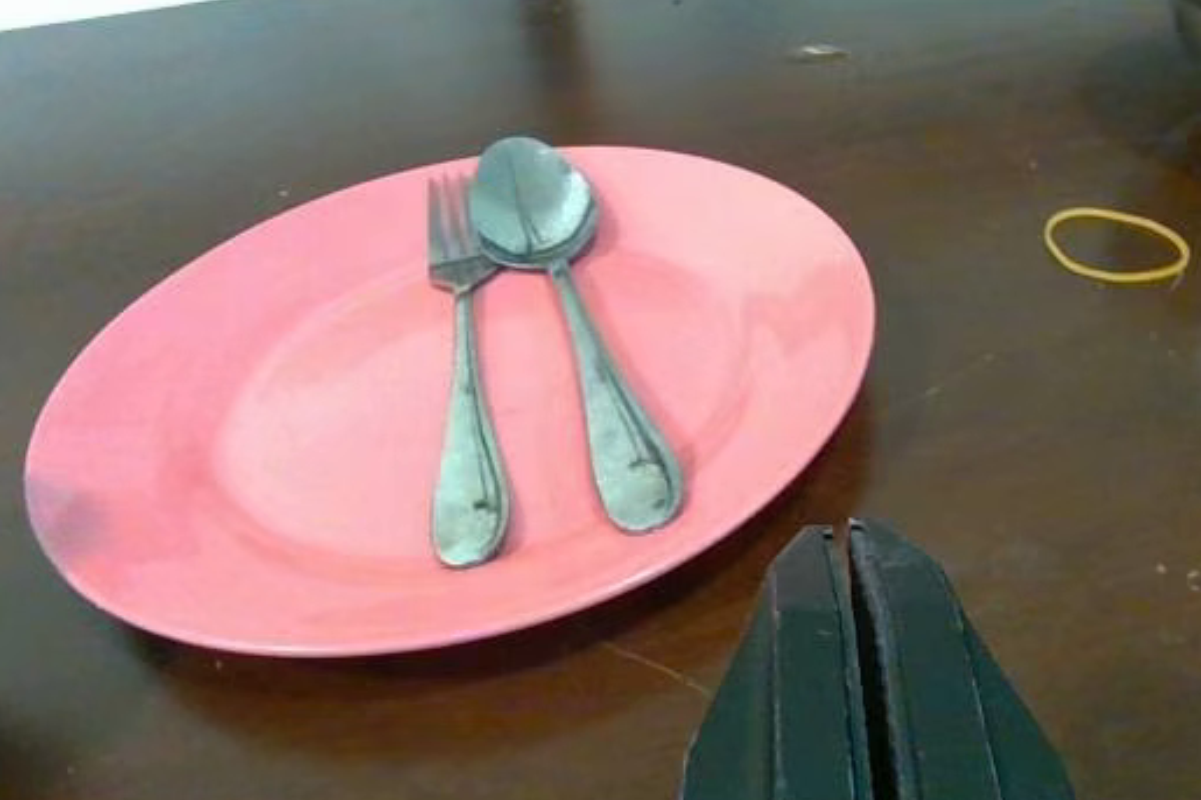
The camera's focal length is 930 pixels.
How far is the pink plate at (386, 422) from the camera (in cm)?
22.4
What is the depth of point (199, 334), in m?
0.268
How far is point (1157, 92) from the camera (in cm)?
38.0
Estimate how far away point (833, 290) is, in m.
0.258
